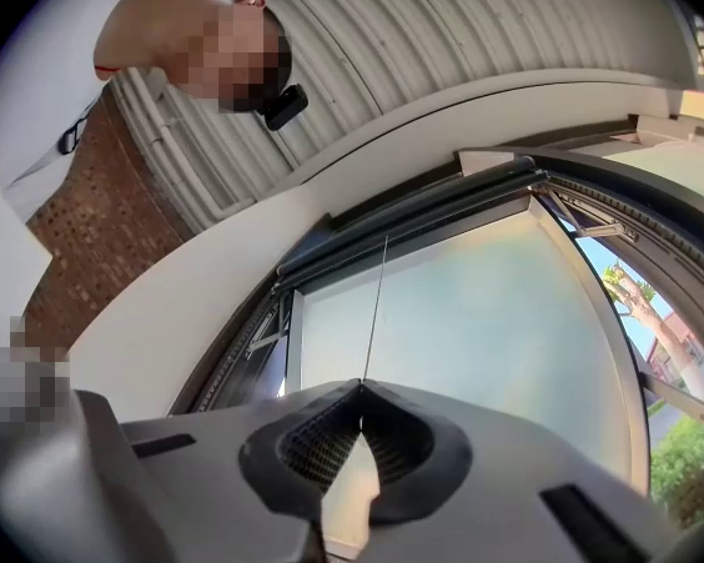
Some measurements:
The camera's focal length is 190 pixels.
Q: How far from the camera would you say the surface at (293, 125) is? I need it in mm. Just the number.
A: 1174
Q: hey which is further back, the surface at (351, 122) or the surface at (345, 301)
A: surface at (351, 122)
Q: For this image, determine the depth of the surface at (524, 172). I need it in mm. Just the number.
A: 316
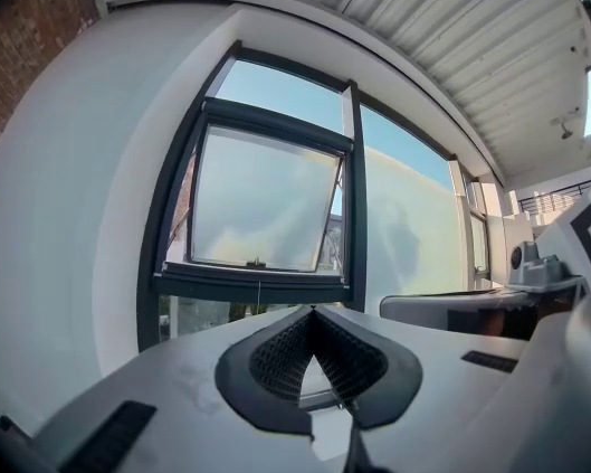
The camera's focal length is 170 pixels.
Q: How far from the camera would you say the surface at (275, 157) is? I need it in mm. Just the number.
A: 898
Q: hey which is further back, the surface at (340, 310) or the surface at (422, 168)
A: surface at (422, 168)
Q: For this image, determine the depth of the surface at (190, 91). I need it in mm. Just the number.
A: 551
